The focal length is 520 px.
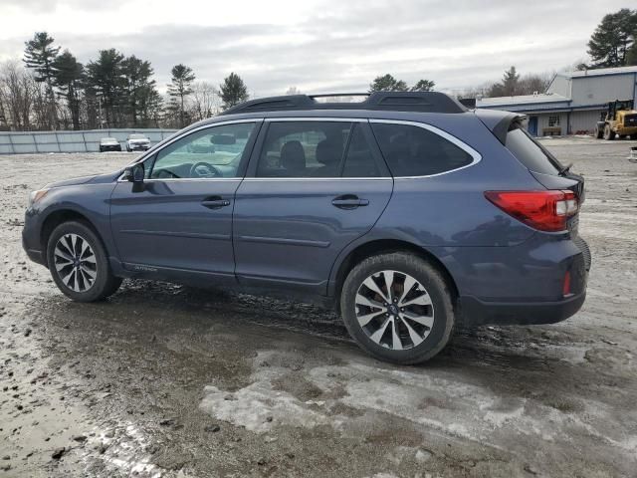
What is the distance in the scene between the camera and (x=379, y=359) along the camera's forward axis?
12.5ft

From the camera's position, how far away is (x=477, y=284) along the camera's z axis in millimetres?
3453

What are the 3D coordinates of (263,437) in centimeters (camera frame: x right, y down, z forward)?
(-31, 110, 290)

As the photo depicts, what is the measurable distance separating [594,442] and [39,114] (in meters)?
78.7

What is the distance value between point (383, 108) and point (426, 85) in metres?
80.4

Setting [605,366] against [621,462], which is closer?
[621,462]

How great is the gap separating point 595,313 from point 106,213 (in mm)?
4556

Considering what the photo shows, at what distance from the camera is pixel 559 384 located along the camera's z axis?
345 cm

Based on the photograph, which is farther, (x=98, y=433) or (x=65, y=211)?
(x=65, y=211)

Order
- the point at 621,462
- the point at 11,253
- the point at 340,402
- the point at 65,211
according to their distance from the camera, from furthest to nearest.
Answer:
the point at 11,253 > the point at 65,211 > the point at 340,402 > the point at 621,462

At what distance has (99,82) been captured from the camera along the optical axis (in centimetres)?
6862

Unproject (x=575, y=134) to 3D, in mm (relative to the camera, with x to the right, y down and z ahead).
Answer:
(27565, -11143, 56094)

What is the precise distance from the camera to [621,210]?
9680 mm

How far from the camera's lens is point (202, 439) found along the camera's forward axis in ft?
9.48

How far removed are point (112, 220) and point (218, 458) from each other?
2.82m

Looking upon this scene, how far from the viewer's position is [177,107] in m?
77.3

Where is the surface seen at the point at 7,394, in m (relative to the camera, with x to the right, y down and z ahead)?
(-2.04, 1.02, 3.44)

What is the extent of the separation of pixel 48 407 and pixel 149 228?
5.90ft

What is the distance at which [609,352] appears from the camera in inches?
155

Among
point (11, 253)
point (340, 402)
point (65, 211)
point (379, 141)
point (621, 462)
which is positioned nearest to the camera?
point (621, 462)

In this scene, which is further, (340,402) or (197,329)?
(197,329)

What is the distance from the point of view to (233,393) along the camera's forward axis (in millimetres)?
3375

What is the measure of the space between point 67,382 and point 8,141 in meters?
50.2
